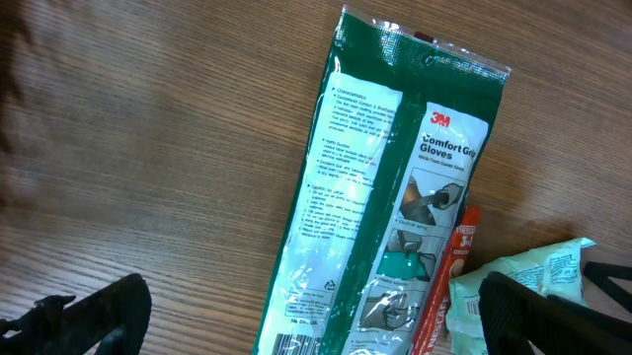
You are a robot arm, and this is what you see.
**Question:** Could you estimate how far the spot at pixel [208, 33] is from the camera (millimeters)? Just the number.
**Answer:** 216

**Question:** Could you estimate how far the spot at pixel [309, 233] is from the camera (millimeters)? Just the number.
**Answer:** 234

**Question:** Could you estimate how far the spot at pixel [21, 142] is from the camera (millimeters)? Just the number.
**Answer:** 213

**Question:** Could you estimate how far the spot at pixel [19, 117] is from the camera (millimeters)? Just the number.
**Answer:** 210

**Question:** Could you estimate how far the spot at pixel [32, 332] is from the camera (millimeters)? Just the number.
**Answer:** 62

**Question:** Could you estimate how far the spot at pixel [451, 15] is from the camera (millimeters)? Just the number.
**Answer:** 235

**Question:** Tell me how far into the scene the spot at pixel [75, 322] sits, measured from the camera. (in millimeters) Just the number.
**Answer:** 67

